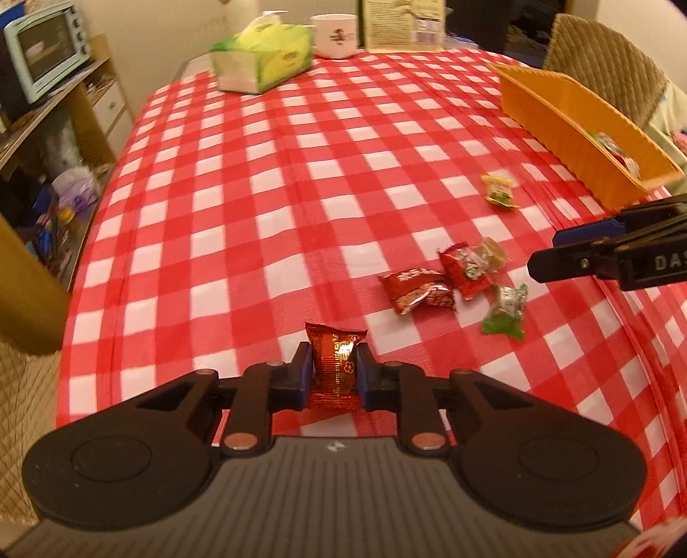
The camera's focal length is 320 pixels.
- Can you tell how far the red-gold candy at x=336, y=343 is from the camera? Use cm.
= 15.3
- If you stretched a string from the red candy at x=414, y=289 straight to the point at x=101, y=115, how long would it be? Use cm.
= 120.5
- closest to cam between the white mug at x=335, y=34 and the red candy at x=414, y=289?
= red candy
- What distance separates the green tissue box at x=262, y=64 from the camera? Use cm.
= 37.5
- What's the camera depth reading for the point at x=294, y=228? Use cm.
= 24.3
- i need the depth for the point at x=459, y=405
Use cm.
= 8.2
- Is it more than 18 centimetres from the camera to the point at x=453, y=84? Yes or no?
= yes
- Where along the depth axis is the point at x=318, y=351, counting from the camera? Use cm.
= 14.9
